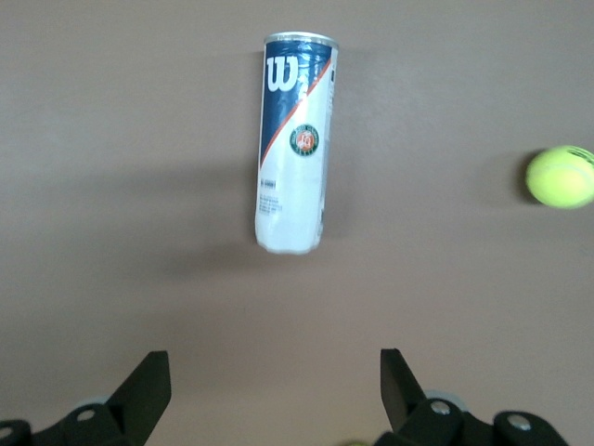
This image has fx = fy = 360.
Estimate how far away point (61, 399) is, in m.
0.489
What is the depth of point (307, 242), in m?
0.377
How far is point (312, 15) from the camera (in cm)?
38.2
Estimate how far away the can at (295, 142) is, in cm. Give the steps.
Physical span ≈ 20.9 cm
Endpoints: (289, 253), (301, 33)
Span in pixels = √((301 − 289)² + (253 − 33)²) = 220 px
Distance from the camera = focal length × physical span / span in pixels = 360 × 20.9 / 220 = 34.2 cm
